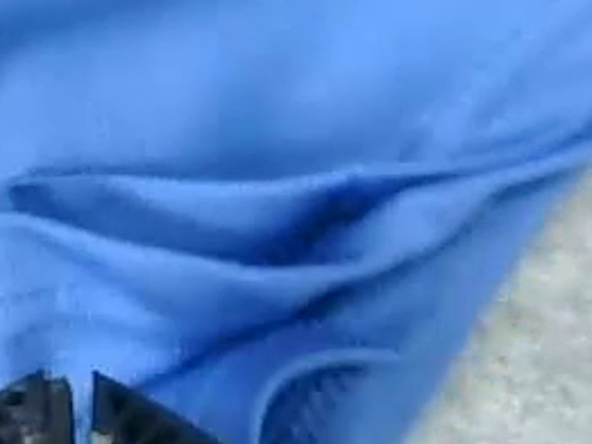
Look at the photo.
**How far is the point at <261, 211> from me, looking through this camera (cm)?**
Estimated at 14.3 cm.

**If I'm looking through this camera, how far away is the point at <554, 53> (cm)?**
Approximately 14.4 cm.

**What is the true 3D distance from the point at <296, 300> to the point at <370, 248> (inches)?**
~0.5 in

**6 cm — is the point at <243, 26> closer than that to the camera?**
No.

